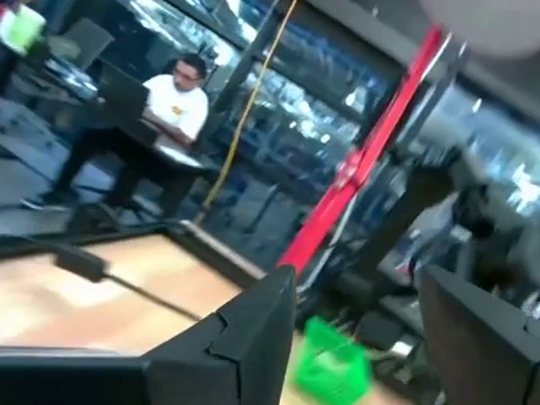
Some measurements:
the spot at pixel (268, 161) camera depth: 3.63 metres.
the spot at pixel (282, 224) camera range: 3.63 metres.
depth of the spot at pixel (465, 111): 3.19 metres.
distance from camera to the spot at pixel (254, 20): 3.53 metres.
